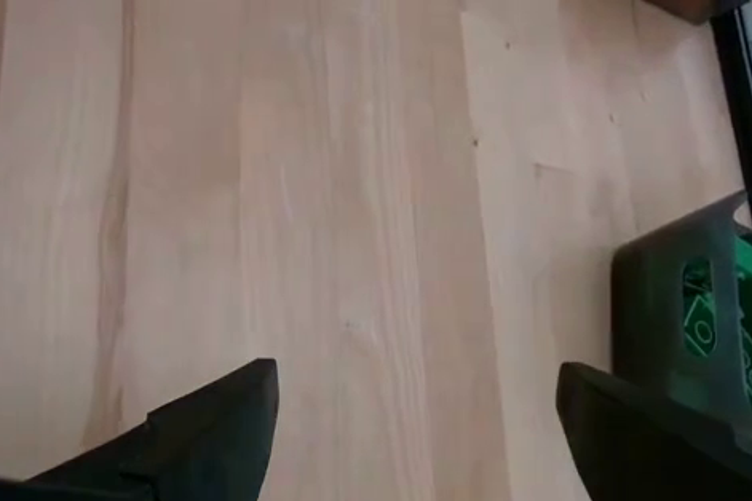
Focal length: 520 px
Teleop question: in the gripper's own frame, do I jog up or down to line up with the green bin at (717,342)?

down

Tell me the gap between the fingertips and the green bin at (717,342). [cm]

23.9 cm

